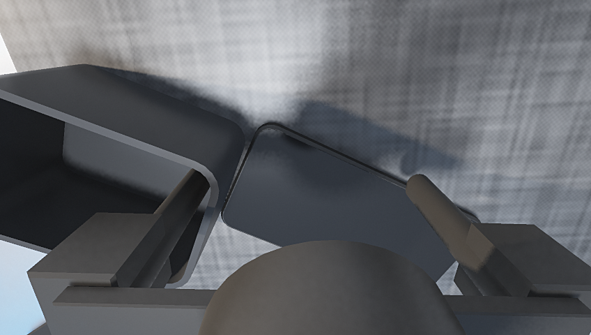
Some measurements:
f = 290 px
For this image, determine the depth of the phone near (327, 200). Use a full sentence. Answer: Along the camera's viewing axis, the phone near (327, 200) is 0.178 meters out.
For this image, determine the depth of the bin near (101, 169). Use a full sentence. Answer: Along the camera's viewing axis, the bin near (101, 169) is 0.178 meters out.
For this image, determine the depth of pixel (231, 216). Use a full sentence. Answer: Along the camera's viewing axis, pixel (231, 216) is 0.184 meters out.
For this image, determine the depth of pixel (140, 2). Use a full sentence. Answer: Along the camera's viewing axis, pixel (140, 2) is 0.143 meters out.
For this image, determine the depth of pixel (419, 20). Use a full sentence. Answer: Along the camera's viewing axis, pixel (419, 20) is 0.144 meters out.
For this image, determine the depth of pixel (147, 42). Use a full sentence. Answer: Along the camera's viewing axis, pixel (147, 42) is 0.150 meters out.
